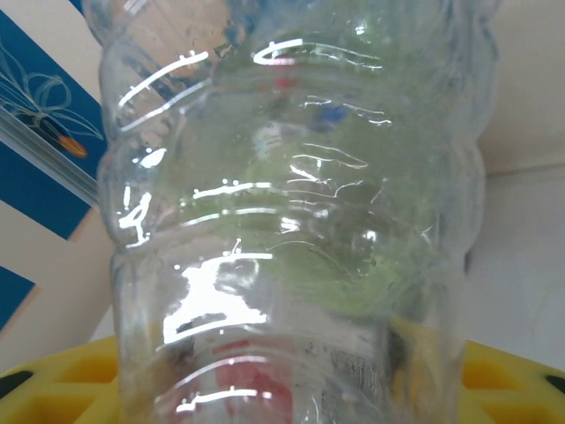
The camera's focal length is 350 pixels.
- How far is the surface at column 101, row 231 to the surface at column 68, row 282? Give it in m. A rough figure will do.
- 0.14 meters
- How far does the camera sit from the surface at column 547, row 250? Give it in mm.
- 358 millimeters
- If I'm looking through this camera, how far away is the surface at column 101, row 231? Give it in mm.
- 847 millimeters
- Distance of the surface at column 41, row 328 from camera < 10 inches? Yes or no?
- no
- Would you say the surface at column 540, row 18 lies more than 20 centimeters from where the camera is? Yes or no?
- yes
